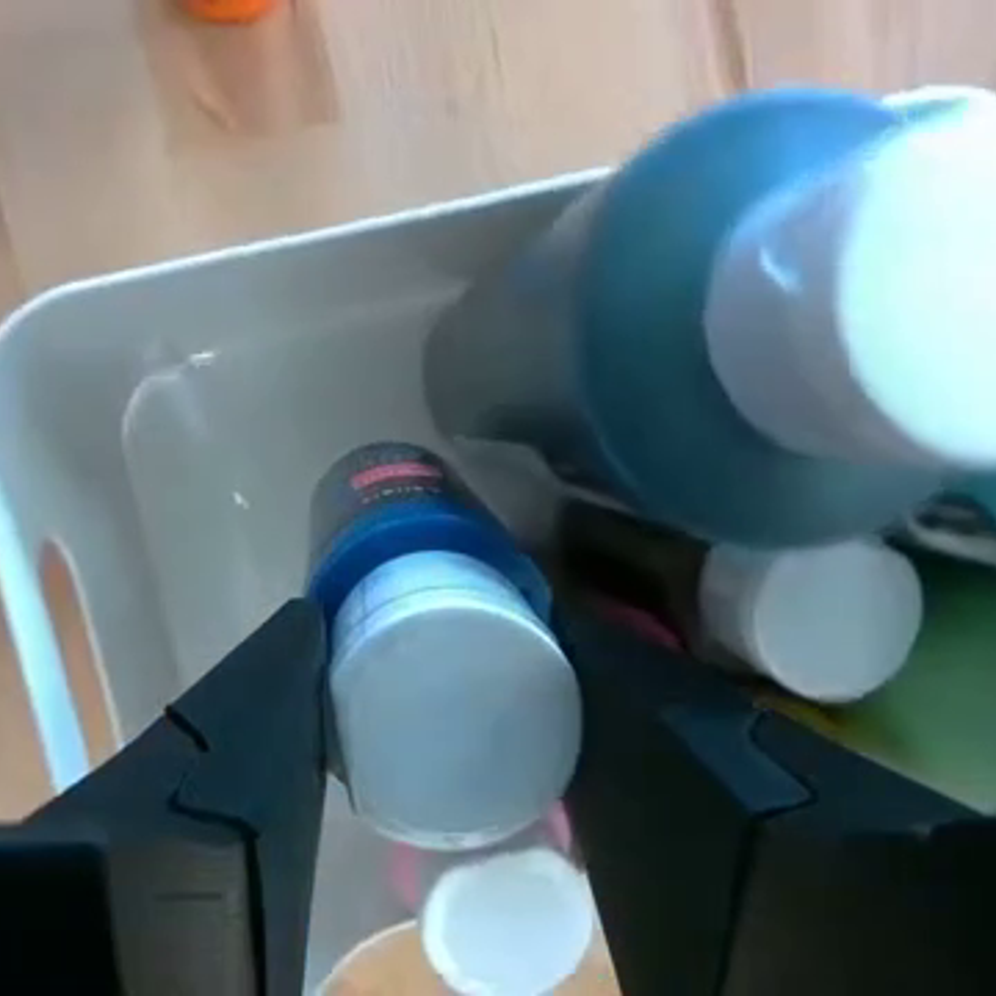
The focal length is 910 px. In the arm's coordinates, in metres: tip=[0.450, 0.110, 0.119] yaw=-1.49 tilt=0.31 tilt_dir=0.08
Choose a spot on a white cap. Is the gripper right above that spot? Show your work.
White cap: pixel (446, 665)
Spot straight below the gripper: (460, 642)
Error right in the image ≈ -0.003 m
Error up in the image ≈ 0.002 m
Image right, in the arm's axes = (cos(yaw), sin(yaw)) = (cos(-1.49), sin(-1.49)) = (0.081, -0.997)
Image up, in the arm's axes = (-sin(yaw), cos(yaw)) = (0.997, 0.081)
Move = error right × image right + error up × image up = -0.003 × (0.081, -0.997) + 0.002 × (0.997, 0.081) = (0.002, 0.003) m
Target = tip + move = (0.450, 0.110) + (0.002, 0.003) = (0.452, 0.113) m
Distance to move = √(0.002² + 0.003²) = 0.004 m
Lined up (within 0.02 m)? 0.004 < 0.02, so yes
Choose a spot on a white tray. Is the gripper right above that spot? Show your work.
White tray: pixel (45, 441)
Spot straight below the gripper: (460, 642)
Error right in the image ≈ -0.072 m
Error up in the image ≈ 0.024 m
Image right, in the arm's axes = (cos(yaw), sin(yaw)) = (cos(-1.49), sin(-1.49)) = (0.081, -0.997)
Image up, in the arm's axes = (-sin(yaw), cos(yaw)) = (0.997, 0.081)
Move = error right × image right + error up × image up = -0.072 × (0.081, -0.997) + 0.024 × (0.997, 0.081) = (0.018, 0.074) m
Target = tip + move = (0.450, 0.110) + (0.018, 0.074) = (0.468, 0.184) m
Distance to move = √(0.018² + 0.074²) = 0.076 m
Lined up (within 0.02 m)? 0.076 ≥ 0.02, so no
